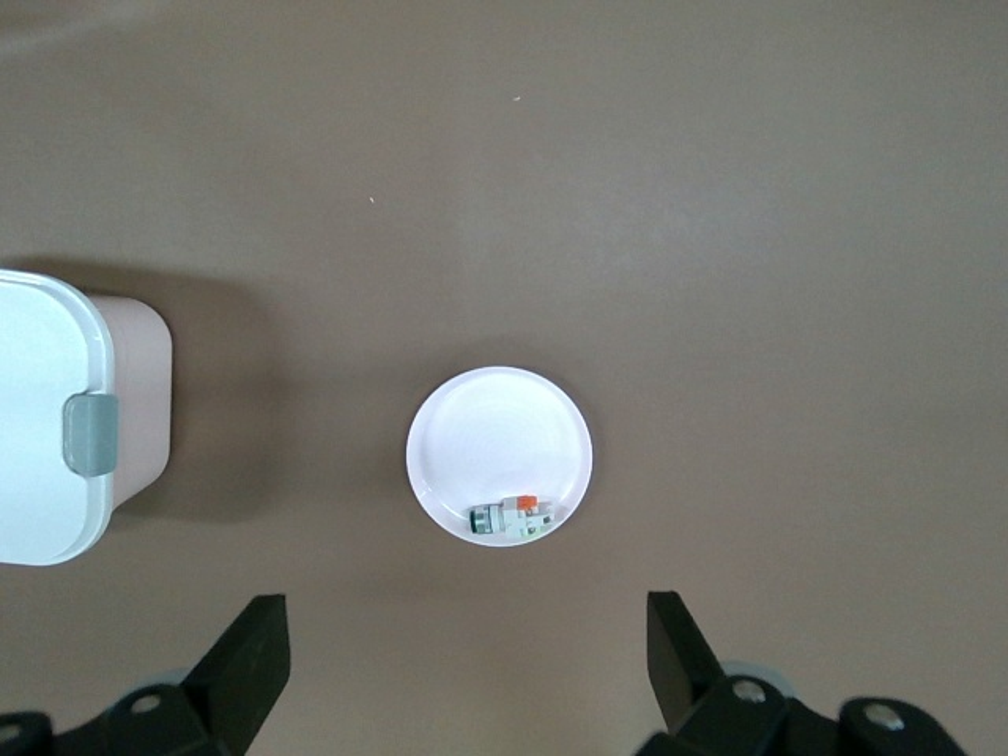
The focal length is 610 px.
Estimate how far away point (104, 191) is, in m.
0.599
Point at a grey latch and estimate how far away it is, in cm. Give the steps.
Position in the image: (88, 416)
Edges: (91, 394), (91, 476)
Apparent span = 476 - 394 = 82 px
True span ≈ 6.5 cm
Depth = focal length · true span / apparent span = 610 · 6.5 / 82 = 48.4 cm
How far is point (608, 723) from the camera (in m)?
0.669
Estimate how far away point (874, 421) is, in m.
0.607
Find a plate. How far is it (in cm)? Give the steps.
Position in the image: (498, 433)
Edges: (407, 456), (591, 456)
Apparent span = 591 - 407 = 184 px
True span ≈ 18.5 cm
Depth = focal length · true span / apparent span = 610 · 18.5 / 184 = 61.3 cm
